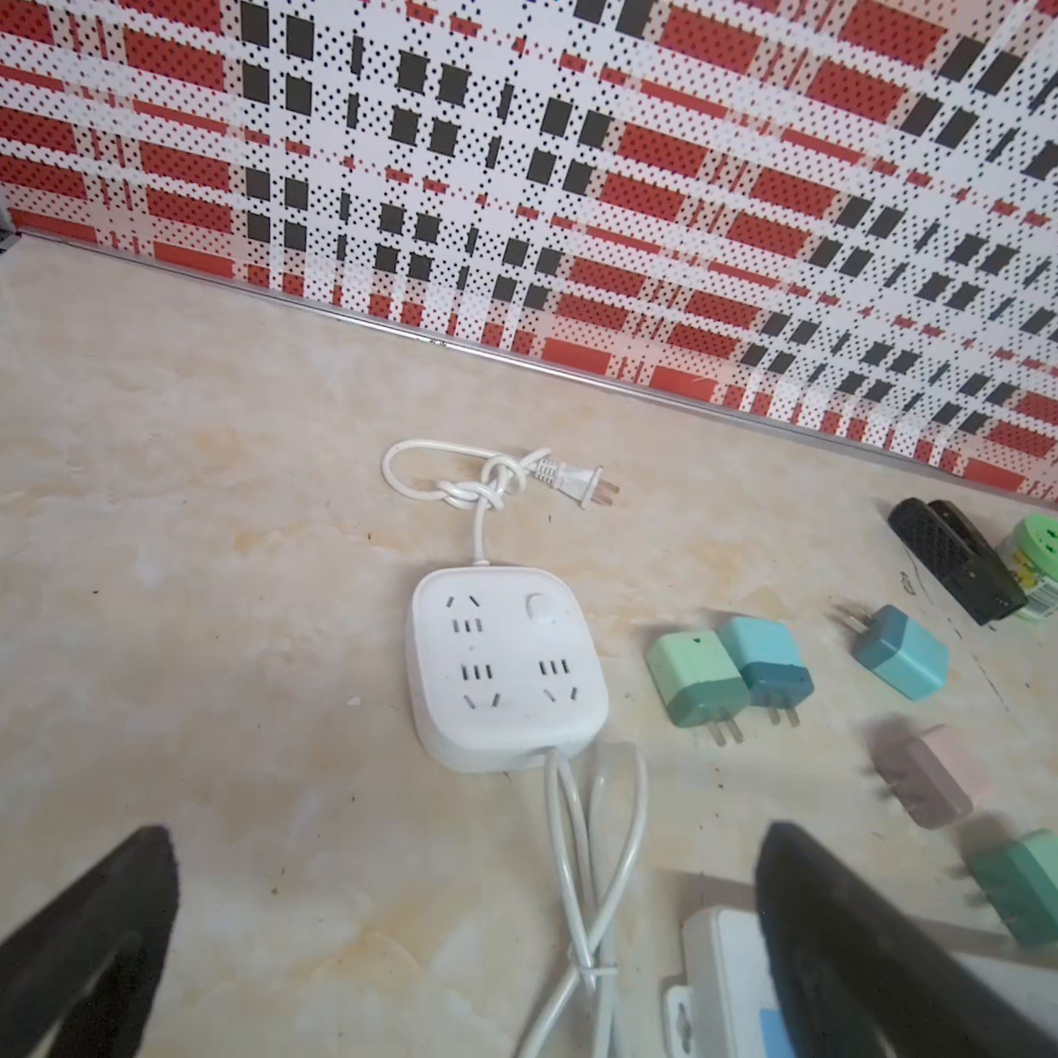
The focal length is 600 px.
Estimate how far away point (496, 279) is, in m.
0.543
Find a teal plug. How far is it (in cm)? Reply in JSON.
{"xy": [897, 648], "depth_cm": 38.4}
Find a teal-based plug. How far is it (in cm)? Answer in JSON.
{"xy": [762, 648], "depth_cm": 35.6}
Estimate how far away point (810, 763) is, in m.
0.345
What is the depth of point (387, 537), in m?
0.373
